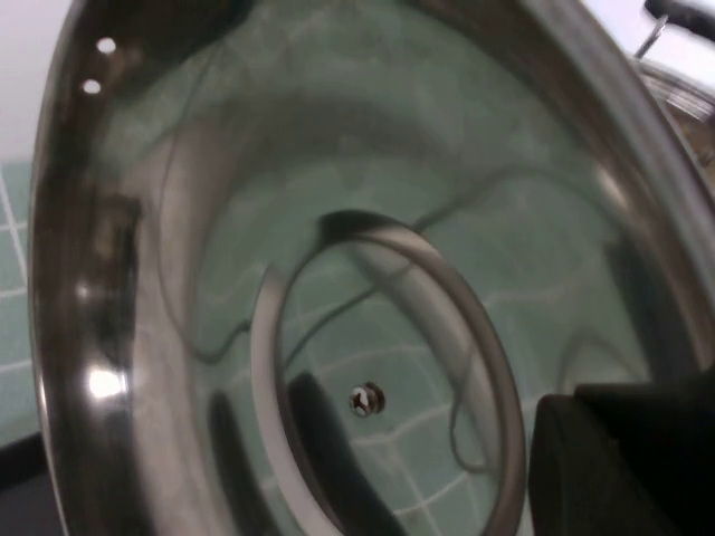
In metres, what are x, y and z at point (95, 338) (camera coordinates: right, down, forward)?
(-0.088, 0.021, 0.231)

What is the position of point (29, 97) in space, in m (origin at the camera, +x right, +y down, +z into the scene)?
(-0.183, -0.102, 0.386)

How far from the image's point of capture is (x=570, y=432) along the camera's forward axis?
9.6cm

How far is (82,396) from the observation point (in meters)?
0.227

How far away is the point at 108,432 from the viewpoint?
226 mm

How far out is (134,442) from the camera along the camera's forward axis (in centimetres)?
22.7

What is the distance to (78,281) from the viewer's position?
9.02 inches

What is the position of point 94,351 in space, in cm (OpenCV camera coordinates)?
(-8.8, 2.5, 23.1)

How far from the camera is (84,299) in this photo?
0.756ft

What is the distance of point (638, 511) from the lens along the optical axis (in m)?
0.077

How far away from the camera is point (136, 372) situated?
0.231 m

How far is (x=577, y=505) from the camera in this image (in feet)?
0.258
